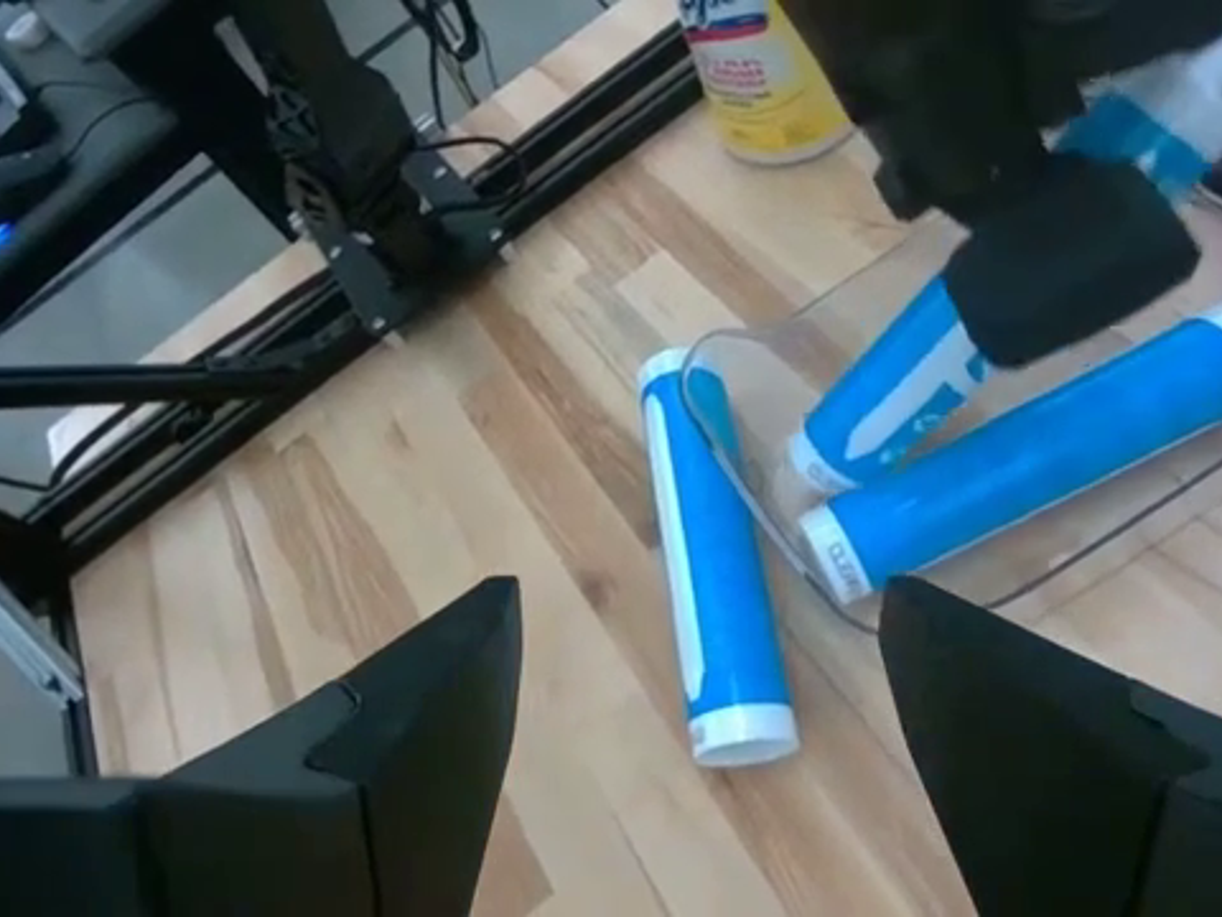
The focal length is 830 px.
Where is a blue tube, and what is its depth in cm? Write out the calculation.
Location: (1195, 378)
Endpoints: (1026, 404), (1071, 495)
Apparent size = √((1071 - 1026)² + (495 - 404)²) = 102 px
True size ≈ 4.5 cm
Distance = focal length × true size / apparent size = 830 × 4.5 / 102 = 36.6 cm
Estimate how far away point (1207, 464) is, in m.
0.381
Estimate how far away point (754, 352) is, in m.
0.503
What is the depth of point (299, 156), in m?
0.516
